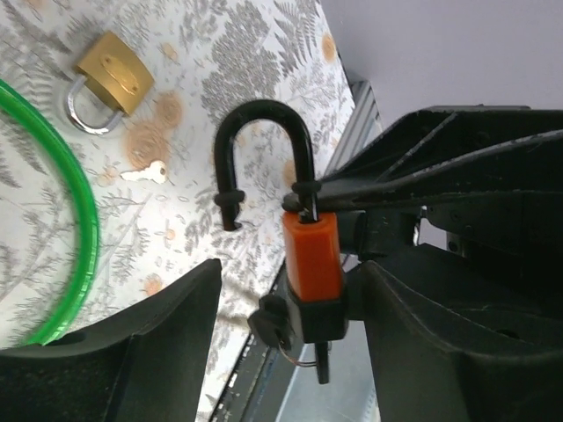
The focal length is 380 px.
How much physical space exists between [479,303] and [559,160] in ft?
0.20

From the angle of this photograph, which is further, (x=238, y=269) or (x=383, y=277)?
(x=238, y=269)

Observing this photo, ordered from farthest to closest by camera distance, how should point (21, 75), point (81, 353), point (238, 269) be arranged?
point (238, 269) → point (21, 75) → point (81, 353)

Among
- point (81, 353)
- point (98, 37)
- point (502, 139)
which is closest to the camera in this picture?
point (81, 353)

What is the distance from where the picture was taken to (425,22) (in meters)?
0.57

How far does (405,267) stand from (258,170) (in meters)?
0.29

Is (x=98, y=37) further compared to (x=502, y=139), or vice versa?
(x=98, y=37)

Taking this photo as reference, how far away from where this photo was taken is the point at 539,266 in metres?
0.15

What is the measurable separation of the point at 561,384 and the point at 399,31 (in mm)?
652

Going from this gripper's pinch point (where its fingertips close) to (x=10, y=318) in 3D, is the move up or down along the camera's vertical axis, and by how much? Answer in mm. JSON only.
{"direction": "down", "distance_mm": 47}

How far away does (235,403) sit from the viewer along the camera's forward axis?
0.42 m

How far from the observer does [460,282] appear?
0.513 feet

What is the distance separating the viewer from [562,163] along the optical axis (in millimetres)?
110

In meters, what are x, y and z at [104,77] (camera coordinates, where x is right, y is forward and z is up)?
(-0.124, 0.268, 0.093)

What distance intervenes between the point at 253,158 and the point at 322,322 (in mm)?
323

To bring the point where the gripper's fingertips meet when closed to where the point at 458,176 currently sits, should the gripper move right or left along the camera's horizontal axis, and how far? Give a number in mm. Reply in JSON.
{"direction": "right", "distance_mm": 56}

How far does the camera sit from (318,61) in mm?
546

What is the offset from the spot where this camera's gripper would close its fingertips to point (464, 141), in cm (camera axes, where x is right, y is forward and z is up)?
(7.1, 0.3, 4.9)

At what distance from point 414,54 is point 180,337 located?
644 mm

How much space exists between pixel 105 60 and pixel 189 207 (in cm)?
14.1

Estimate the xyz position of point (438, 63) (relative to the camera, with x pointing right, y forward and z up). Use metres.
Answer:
(0.260, 0.615, 0.244)

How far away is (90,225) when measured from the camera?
271 millimetres

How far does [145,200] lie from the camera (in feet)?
1.04

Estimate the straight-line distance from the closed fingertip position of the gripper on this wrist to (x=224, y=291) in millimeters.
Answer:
270

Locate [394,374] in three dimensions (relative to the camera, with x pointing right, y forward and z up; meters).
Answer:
(0.030, 0.097, -0.043)

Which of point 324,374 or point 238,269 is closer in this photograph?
point 324,374

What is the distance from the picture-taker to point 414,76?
2.129 ft
